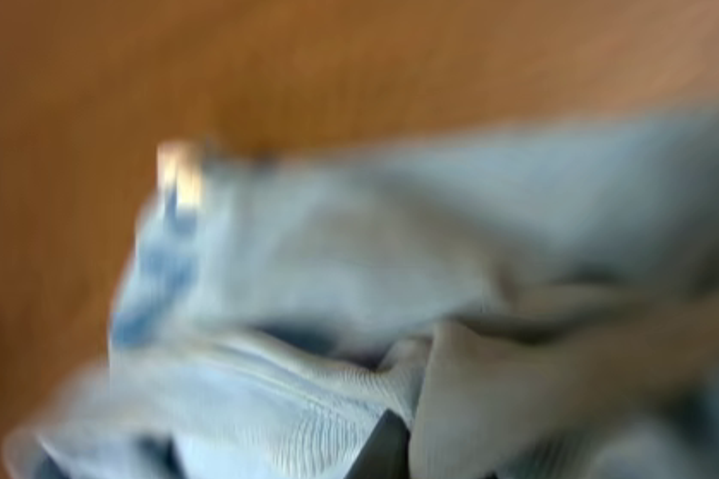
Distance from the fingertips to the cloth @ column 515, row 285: 7.1 cm.
